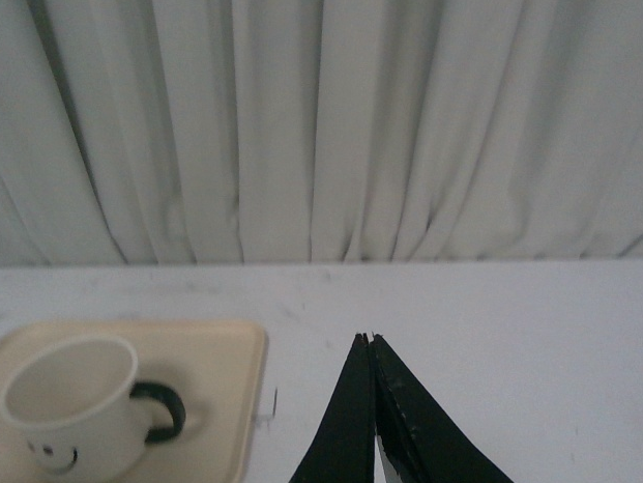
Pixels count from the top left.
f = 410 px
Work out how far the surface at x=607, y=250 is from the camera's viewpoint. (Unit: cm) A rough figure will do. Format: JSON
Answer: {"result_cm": 65}
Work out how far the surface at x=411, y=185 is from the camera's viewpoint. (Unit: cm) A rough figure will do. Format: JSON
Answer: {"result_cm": 55}
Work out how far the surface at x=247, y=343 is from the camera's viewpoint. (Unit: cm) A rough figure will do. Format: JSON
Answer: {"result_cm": 49}
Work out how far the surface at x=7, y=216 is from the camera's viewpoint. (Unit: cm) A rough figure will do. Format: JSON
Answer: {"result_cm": 58}
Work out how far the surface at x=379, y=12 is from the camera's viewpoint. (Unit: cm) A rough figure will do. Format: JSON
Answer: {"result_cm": 43}
